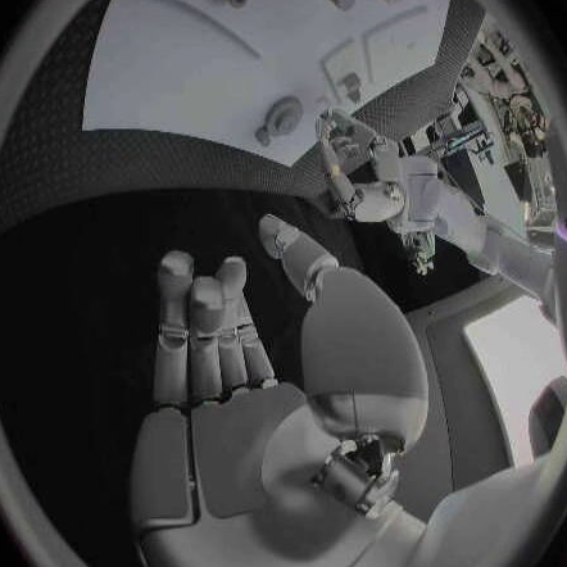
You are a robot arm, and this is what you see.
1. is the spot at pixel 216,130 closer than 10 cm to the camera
No.
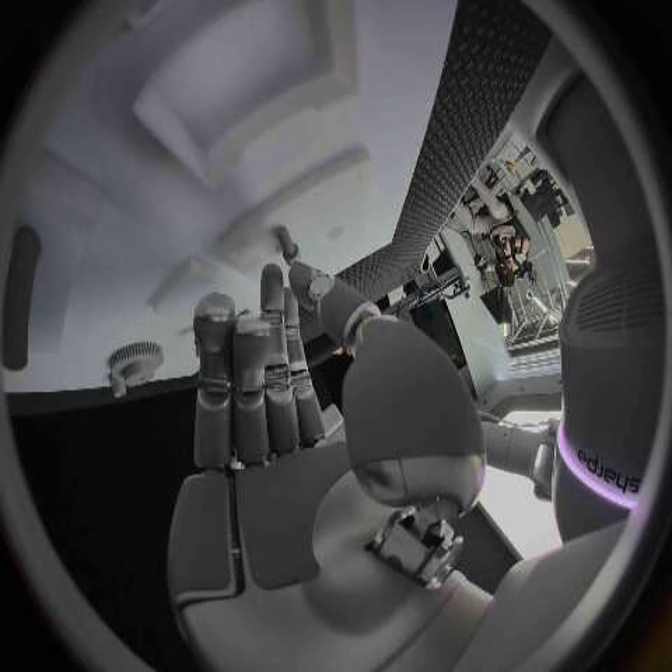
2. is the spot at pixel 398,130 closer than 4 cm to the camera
No.
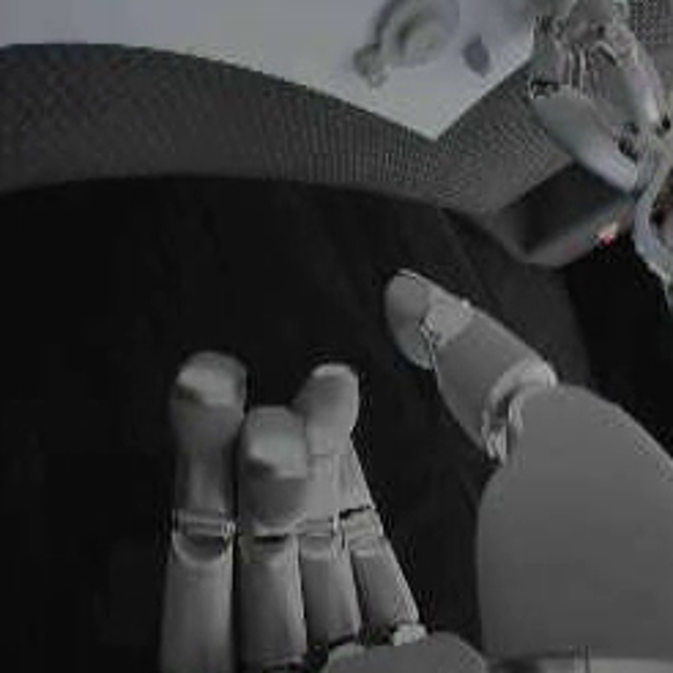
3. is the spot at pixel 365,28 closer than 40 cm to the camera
Yes.
